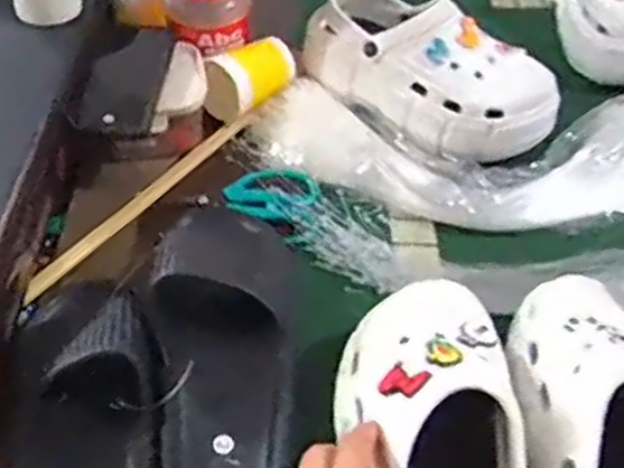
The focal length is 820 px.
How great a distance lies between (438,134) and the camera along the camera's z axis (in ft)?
2.54

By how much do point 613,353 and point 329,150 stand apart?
0.34m

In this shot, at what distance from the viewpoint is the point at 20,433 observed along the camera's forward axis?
1.800 ft

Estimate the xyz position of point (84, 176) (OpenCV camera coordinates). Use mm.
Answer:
(-208, -52, 730)

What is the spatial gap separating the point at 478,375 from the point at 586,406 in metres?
0.06

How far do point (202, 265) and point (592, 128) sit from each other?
406mm

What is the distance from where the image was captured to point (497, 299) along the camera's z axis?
67.3cm

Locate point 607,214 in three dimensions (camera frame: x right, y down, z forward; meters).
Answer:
(0.254, -0.018, 0.741)

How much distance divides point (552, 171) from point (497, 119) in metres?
0.07

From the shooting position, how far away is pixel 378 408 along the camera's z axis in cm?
51.2

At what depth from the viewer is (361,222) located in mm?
705

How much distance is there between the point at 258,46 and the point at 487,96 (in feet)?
0.74

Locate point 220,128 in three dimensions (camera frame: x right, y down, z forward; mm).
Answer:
(-91, -105, 803)

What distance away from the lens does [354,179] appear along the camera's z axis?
757mm

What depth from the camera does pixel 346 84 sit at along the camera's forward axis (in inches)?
31.85

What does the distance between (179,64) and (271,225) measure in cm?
22.6

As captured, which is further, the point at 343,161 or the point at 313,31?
the point at 313,31

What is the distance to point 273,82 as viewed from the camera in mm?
804

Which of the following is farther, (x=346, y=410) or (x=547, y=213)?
(x=547, y=213)

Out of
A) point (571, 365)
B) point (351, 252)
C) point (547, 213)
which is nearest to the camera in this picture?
point (571, 365)

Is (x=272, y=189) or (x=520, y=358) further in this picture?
(x=272, y=189)

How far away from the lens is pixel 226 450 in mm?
558

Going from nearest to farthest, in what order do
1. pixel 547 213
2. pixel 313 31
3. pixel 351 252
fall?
pixel 351 252 < pixel 547 213 < pixel 313 31
